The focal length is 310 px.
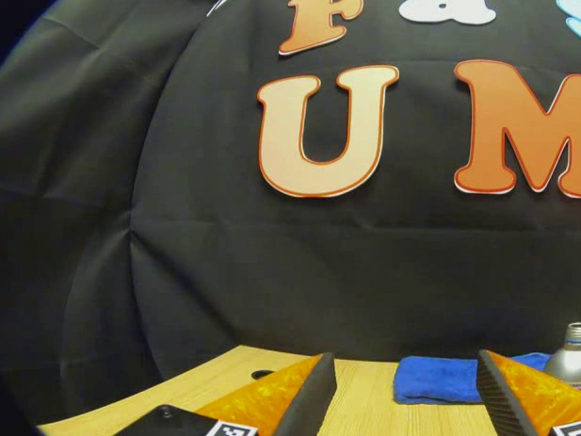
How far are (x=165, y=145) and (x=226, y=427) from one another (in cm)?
77.5

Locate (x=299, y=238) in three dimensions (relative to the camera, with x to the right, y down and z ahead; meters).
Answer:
(0.019, 0.048, 0.623)

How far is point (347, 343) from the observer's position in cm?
58.3

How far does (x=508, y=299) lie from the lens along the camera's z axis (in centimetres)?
43.6

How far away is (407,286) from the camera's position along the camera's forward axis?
0.53 meters

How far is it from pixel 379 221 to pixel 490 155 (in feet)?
0.84

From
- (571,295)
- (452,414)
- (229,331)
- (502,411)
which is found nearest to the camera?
(502,411)

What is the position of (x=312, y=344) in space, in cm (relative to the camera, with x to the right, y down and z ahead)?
(3.0, 31.1, 61.3)

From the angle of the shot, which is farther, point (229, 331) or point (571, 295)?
point (229, 331)

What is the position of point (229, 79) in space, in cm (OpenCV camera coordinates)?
(-19.4, -40.4, 72.0)

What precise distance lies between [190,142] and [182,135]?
40mm

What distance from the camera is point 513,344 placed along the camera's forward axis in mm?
428

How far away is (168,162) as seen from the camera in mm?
718

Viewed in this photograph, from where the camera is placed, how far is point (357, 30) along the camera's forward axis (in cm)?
59.2

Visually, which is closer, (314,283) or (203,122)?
(314,283)

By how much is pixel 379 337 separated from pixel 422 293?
0.14 m

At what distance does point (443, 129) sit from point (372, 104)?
156 millimetres

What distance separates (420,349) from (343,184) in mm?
416

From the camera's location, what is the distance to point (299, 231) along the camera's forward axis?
624mm

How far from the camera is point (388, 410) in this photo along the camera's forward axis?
1.193ft

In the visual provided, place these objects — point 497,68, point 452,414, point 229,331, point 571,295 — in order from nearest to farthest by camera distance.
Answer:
1. point 452,414
2. point 571,295
3. point 497,68
4. point 229,331

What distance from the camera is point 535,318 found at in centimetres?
41.0

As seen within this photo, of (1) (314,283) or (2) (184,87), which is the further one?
(2) (184,87)
